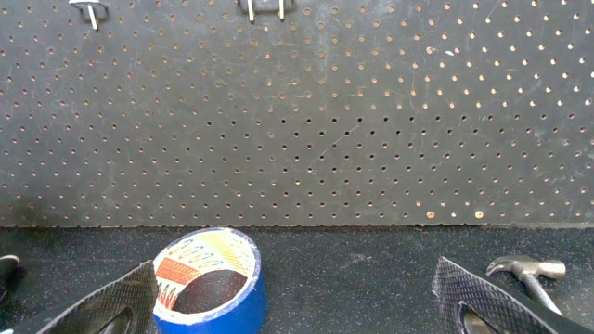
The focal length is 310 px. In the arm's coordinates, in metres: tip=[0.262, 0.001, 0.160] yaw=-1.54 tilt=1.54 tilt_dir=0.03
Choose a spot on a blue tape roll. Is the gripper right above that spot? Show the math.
Blue tape roll: pixel (238, 316)
Where the gripper would land: below the picture
Error right in the picture ≈ -0.045 m
Error up in the picture ≈ 0.058 m
Picture right, in the arm's axes = (cos(yaw), sin(yaw)) = (cos(-1.54), sin(-1.54)) = (0.031, -1.000)
Picture up, in the arm's axes = (-sin(yaw), cos(yaw)) = (1.000, 0.031)
Move = error right * picture right + error up * picture up = -0.045 * (0.031, -1.000) + 0.058 * (1.000, 0.031) = (0.057, 0.047) m
Goal = tip + move = (0.262, 0.001) + (0.057, 0.047) = (0.319, 0.048) m
Length of the move = sqrt(0.057^2 + 0.047^2) = 0.074 m
Lined up (within 0.02 m)? 0.074 >= 0.02, so no
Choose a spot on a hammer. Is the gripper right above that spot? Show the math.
Hammer: pixel (526, 268)
Where the gripper would land: below the picture
Error right in the picture ≈ 0.193 m
Error up in the picture ≈ 0.116 m
Picture right, in the arm's axes = (cos(yaw), sin(yaw)) = (cos(-1.54), sin(-1.54)) = (0.031, -1.000)
Picture up, in the arm's axes = (-sin(yaw), cos(yaw)) = (1.000, 0.031)
Move = error right * picture right + error up * picture up = 0.193 * (0.031, -1.000) + 0.116 * (1.000, 0.031) = (0.122, -0.189) m
Goal = tip + move = (0.262, 0.001) + (0.122, -0.189) = (0.384, -0.188) m
Length of the move = sqrt(0.122^2 + (-0.189)^2) = 0.225 m
Lined up (within 0.02 m)? 0.225 >= 0.02, so no
